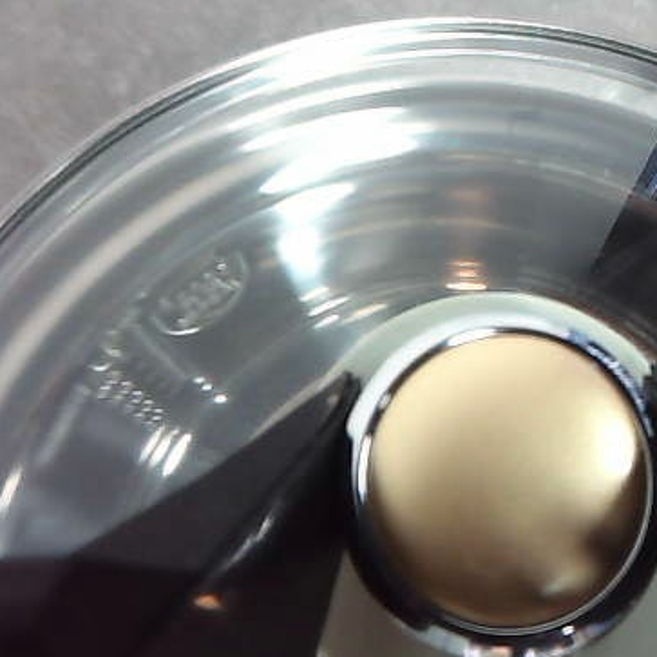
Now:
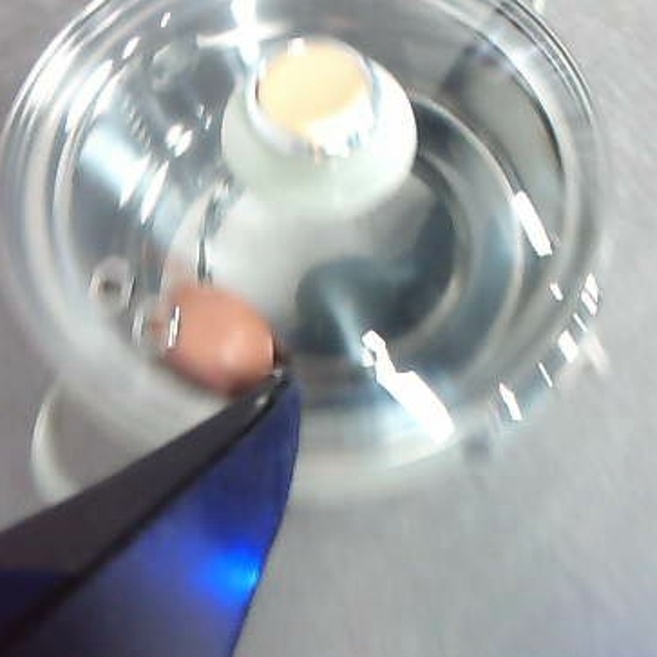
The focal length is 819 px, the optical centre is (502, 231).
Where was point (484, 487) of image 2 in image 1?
out of view
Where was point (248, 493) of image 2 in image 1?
on the gripper
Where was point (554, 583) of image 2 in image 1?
out of view
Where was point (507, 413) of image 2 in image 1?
out of view
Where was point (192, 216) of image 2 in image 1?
hidden
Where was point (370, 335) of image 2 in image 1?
out of view
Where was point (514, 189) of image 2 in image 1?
out of view
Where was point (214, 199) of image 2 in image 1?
hidden
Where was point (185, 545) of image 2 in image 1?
on the gripper
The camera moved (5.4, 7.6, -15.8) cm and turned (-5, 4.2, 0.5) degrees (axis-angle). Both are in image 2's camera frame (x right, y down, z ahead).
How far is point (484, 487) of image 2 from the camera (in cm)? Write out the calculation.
Match in image 1: out of view, so can't triangulate
Depth by eye ≈ 42.7 cm
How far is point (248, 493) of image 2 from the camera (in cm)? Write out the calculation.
Match in image 1: it moves with the camera, so can't triangulate
Depth by eye ≈ 10.9 cm
